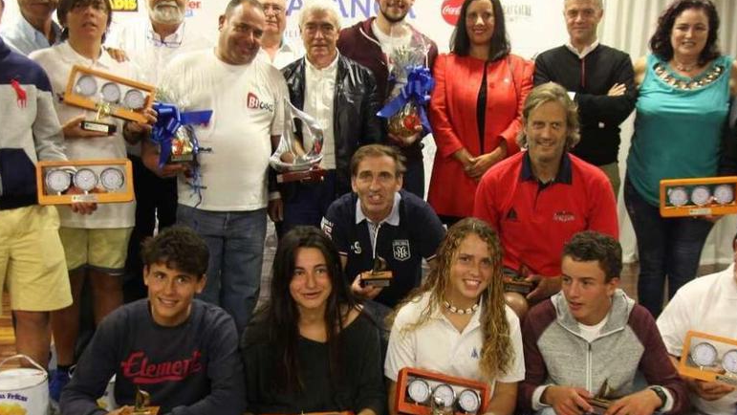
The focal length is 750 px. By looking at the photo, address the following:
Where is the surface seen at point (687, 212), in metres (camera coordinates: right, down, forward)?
(1.44, 0.02, 3.37)

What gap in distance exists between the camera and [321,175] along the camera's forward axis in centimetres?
360

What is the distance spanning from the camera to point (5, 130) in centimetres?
301

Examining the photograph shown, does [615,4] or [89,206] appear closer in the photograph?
[89,206]

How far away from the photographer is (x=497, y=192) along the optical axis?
3430mm

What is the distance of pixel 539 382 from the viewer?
2.84 metres

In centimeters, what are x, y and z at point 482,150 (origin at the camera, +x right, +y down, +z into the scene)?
(59, -30, 391)

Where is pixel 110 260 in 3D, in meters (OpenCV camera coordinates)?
(-1.20, 0.25, 3.49)

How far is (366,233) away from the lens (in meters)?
3.47

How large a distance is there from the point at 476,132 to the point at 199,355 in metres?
1.90

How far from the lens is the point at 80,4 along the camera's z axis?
3.31 metres

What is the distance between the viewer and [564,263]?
2793 mm

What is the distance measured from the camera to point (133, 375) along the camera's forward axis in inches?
106

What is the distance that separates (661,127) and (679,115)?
4.0 inches

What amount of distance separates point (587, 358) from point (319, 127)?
1660 millimetres

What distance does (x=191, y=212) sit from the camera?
3531mm

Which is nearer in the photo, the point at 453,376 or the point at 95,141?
the point at 453,376

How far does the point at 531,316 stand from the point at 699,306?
64 centimetres

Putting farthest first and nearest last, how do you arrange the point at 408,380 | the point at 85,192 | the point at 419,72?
the point at 419,72 → the point at 85,192 → the point at 408,380

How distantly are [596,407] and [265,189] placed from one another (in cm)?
183

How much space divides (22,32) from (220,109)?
1.10m

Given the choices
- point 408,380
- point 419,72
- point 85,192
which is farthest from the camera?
point 419,72

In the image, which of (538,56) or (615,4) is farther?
(615,4)
